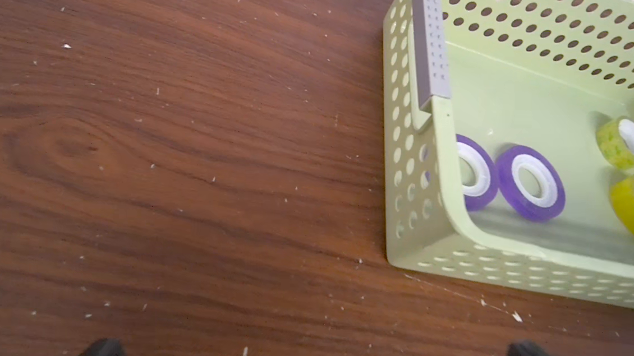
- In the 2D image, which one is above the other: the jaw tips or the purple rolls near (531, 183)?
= the purple rolls near (531, 183)
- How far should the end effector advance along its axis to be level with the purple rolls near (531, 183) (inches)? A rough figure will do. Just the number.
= 7
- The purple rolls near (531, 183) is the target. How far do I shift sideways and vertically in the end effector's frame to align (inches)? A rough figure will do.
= 6 to the right and 3 down
